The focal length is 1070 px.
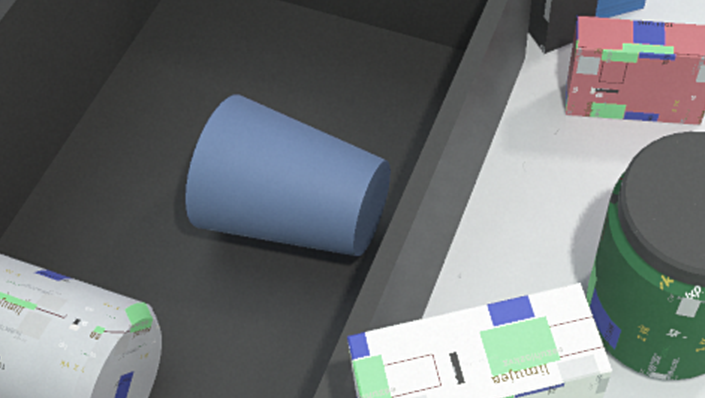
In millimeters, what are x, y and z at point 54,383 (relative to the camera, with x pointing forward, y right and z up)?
(516, -137, -85)

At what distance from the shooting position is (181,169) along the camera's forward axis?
0.67m

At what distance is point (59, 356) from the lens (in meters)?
0.52

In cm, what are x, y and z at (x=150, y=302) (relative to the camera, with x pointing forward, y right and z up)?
(62.2, -11.3, -5.8)

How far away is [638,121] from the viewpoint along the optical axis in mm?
669

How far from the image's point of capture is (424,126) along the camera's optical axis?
0.67 m

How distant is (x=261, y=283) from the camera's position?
0.62m

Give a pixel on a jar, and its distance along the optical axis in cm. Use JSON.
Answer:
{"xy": [23, 352], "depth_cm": 52.2}

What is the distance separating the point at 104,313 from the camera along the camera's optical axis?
533 millimetres

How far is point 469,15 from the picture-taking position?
67.4 cm

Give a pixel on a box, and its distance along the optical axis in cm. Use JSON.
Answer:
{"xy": [642, 69], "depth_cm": 62.6}

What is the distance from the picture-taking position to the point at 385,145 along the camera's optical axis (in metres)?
0.67
